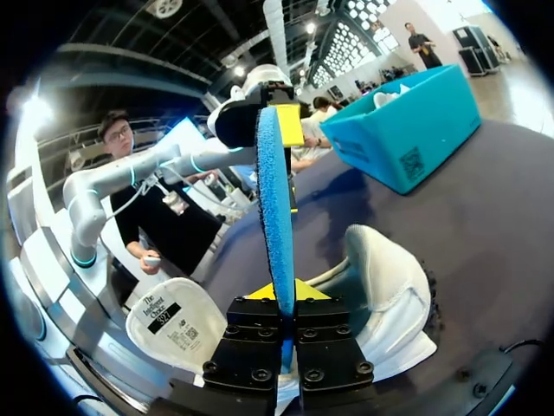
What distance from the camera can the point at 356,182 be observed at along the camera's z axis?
0.40 metres

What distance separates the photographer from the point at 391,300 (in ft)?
0.23

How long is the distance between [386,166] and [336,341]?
0.27m

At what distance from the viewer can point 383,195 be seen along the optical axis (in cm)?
29.5

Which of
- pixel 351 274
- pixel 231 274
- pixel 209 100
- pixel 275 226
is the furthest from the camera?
pixel 209 100

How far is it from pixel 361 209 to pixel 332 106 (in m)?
1.96

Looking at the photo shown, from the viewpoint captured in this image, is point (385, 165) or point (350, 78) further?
point (350, 78)

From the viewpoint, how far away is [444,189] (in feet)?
0.64

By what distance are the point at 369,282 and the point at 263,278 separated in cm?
31.1

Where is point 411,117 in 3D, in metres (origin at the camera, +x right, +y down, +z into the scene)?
(0.181, -0.142, 0.198)

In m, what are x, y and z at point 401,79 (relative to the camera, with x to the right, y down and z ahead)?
(0.321, -0.384, 0.342)

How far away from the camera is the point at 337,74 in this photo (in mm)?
5688

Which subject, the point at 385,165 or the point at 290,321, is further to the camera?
the point at 385,165

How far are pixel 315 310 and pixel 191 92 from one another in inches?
282.56

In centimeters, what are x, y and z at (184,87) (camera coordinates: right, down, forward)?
(-349.6, -420.9, 425.5)

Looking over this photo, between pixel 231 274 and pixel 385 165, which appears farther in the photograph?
pixel 231 274

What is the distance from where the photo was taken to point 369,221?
272 millimetres

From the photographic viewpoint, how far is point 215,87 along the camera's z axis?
5.32m

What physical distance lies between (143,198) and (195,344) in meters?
0.87

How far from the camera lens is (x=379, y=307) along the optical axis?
7.2 cm

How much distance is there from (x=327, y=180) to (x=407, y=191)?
0.29 metres

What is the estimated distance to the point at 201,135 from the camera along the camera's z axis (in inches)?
64.81

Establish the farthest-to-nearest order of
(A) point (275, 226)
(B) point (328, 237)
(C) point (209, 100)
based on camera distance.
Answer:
(C) point (209, 100) → (B) point (328, 237) → (A) point (275, 226)
